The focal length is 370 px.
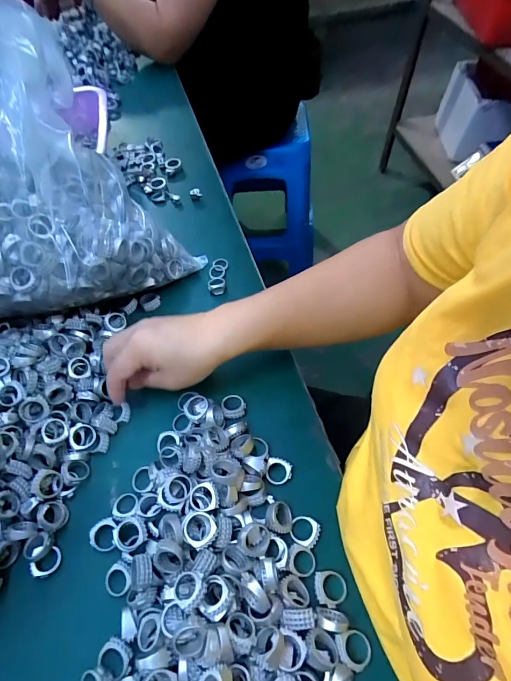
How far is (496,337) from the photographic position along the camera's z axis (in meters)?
0.190

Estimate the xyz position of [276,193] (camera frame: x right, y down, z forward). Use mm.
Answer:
(74, -571, 1486)

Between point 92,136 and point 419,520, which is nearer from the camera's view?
point 419,520

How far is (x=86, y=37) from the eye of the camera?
0.789 metres

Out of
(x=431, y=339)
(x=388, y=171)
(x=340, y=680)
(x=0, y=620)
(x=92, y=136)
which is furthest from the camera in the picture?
(x=388, y=171)

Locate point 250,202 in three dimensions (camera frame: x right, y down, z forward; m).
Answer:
(-0.028, -0.537, 1.479)

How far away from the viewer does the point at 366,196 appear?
1622 mm

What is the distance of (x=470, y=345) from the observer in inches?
7.94

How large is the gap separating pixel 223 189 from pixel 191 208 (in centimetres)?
6.5

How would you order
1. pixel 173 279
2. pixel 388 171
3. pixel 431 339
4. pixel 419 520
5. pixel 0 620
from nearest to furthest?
pixel 419 520, pixel 431 339, pixel 0 620, pixel 173 279, pixel 388 171

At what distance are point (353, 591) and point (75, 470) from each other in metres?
0.260

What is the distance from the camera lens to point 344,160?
1.656 m

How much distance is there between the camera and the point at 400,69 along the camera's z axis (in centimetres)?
179.4

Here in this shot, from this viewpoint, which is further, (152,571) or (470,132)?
(470,132)

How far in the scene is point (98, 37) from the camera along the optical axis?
79.4cm

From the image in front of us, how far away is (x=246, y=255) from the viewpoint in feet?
1.561

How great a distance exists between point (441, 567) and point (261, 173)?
1.071 meters

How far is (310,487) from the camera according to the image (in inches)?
12.70

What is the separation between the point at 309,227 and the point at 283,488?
1.118 metres

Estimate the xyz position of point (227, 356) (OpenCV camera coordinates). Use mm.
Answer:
(-27, 15, 328)

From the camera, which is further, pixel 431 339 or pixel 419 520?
pixel 431 339

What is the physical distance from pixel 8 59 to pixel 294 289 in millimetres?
292

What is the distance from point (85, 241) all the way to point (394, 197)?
152.6 cm
